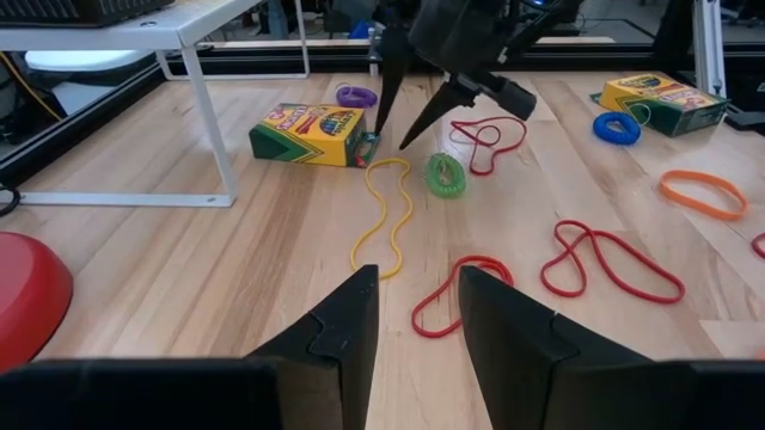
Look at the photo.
Prompt: Determine whether the gripper is lined up with the yellow-and-green crayon box near 306,133 to a tolerance of 0.04m.
Response: no

Prompt: In the direction the gripper is pointing, how far off is the yellow-and-green crayon box near 306,133? (Unit: meters) Just the number.
Response: 0.268

